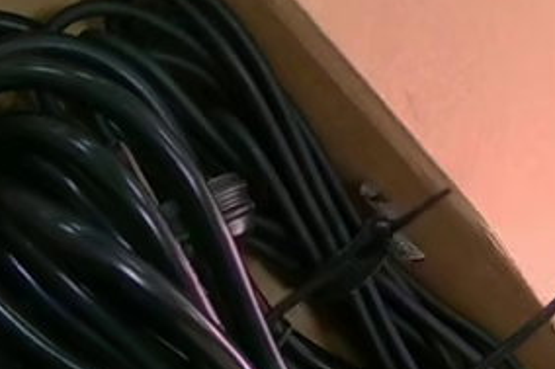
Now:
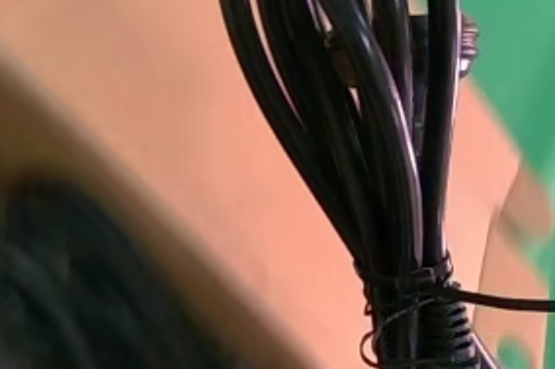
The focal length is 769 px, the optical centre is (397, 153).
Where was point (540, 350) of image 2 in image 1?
out of view
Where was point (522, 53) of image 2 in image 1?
out of view
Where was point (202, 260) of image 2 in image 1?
[346, 78]
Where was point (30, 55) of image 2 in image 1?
out of view
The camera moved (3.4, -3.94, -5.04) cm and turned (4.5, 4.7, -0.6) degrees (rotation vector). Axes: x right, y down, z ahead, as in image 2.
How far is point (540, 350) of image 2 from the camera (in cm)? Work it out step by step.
Match in image 1: out of view, so can't triangulate
Estimated depth ≈ 40.1 cm
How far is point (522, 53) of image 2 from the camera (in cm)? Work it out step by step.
Match in image 1: out of view, so can't triangulate
Estimated depth ≈ 49.1 cm
